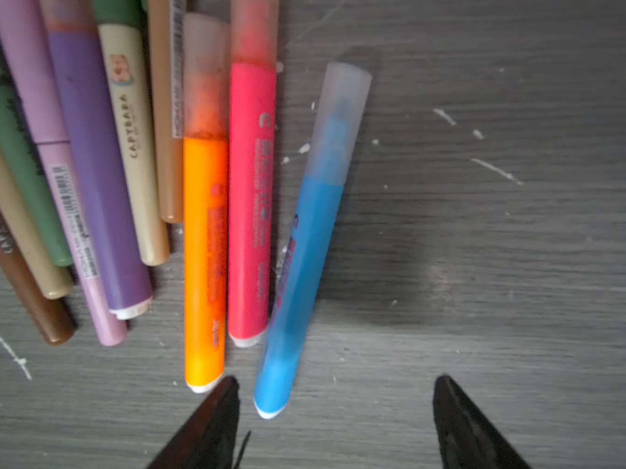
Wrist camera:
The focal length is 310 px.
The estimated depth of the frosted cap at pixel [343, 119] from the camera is 10.3 centimetres.
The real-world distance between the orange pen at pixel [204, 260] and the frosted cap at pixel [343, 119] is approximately 6.8 centimetres.
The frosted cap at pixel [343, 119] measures 1.5 centimetres across.
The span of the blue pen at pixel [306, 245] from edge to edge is 1.4 centimetres.
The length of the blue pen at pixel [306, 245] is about 12.9 centimetres.
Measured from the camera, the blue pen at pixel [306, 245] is 11.1 centimetres away.
